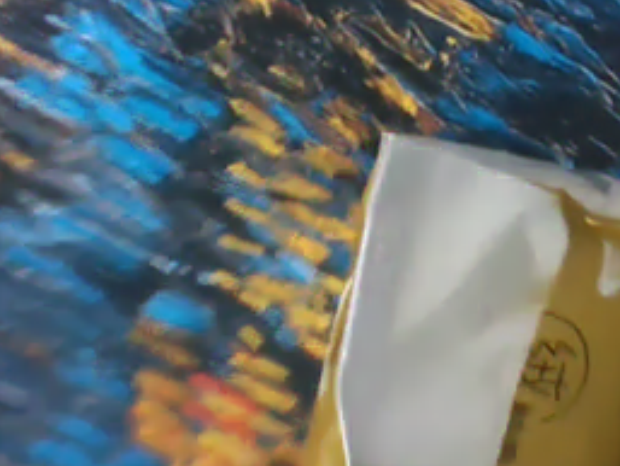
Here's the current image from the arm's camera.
> Tell me if the spot at (471, 71) is farther away than the spot at (379, 257). (yes/no)
Yes.
> I'd like the distance from the camera to the spot at (295, 240). Report lengths in centimetres. Reply in plain English.
The z-distance from the camera to the spot at (295, 240) is 41.2 centimetres.
> What's the camera's distance to the spot at (179, 121) in centimetres? Reply in plain English.
Relative to the camera, the spot at (179, 121) sits at a depth of 40.6 centimetres.
